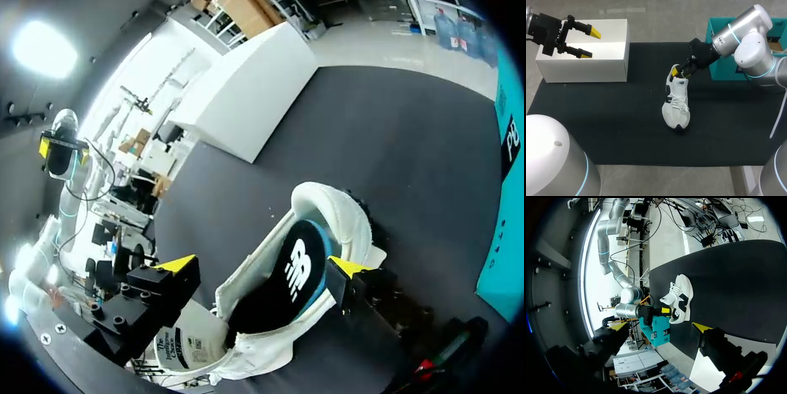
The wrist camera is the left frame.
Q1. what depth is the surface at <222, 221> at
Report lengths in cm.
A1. That's 34cm.

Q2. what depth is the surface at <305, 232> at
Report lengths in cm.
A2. That's 13cm.

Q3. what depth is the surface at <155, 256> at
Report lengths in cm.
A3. That's 166cm.

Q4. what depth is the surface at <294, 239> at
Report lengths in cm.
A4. That's 14cm.

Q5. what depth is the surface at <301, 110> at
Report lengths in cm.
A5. That's 32cm.

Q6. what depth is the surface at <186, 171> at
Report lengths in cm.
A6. That's 58cm.

